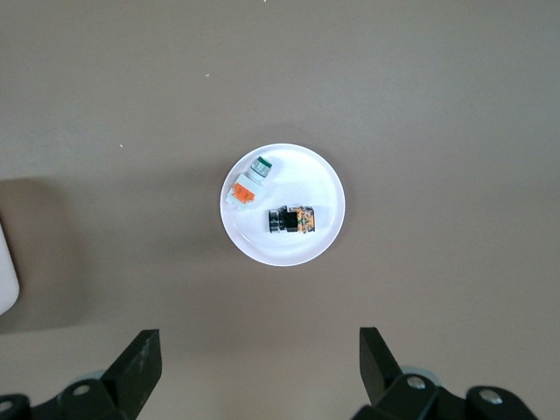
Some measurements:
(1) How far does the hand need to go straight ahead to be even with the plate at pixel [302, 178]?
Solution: 35.5 centimeters more.
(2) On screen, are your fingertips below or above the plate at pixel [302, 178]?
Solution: In the photo, the fingertips are below the plate at pixel [302, 178].
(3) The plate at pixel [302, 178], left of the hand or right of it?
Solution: Right, as far as I can tell.
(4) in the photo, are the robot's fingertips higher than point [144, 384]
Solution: Yes.
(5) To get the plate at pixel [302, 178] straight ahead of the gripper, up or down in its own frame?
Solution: Move up.
